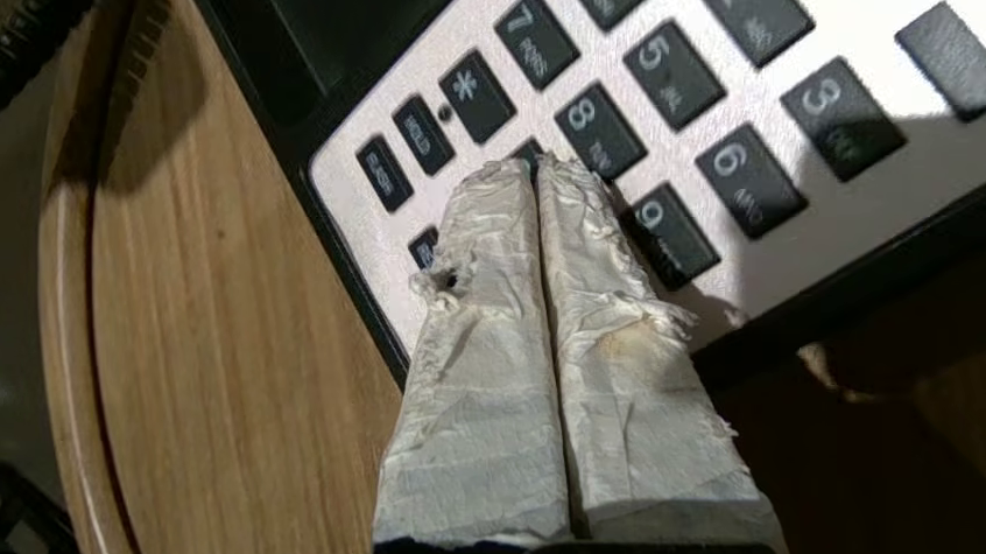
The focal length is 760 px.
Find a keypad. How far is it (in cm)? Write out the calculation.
Location: (528, 29)
Edges: (512, 6), (559, 73)
Size in pixels = √((559 − 512)² + (73 − 6)²) = 82 px
True size ≈ 1.5 cm
Distance from the camera = focal length × true size / size in pixels = 760 × 1.5 / 82 = 13.9 cm
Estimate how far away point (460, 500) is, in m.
0.072
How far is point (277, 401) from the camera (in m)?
0.215
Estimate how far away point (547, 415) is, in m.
0.080
